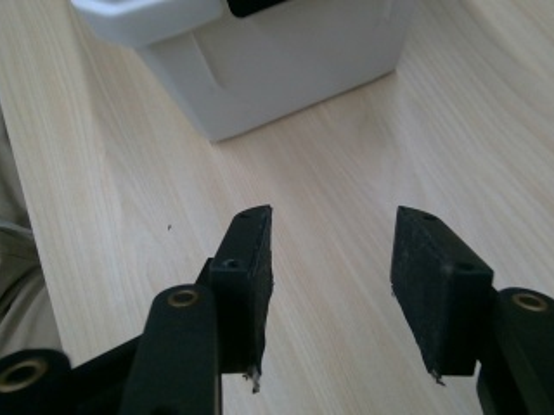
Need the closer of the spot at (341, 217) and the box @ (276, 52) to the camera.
box @ (276, 52)
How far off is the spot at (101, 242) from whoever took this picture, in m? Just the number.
0.268
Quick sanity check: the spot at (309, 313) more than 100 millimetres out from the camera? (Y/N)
Y
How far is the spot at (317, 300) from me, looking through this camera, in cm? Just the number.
23.7
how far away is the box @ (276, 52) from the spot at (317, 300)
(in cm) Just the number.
14.8
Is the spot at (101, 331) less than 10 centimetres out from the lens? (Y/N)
N
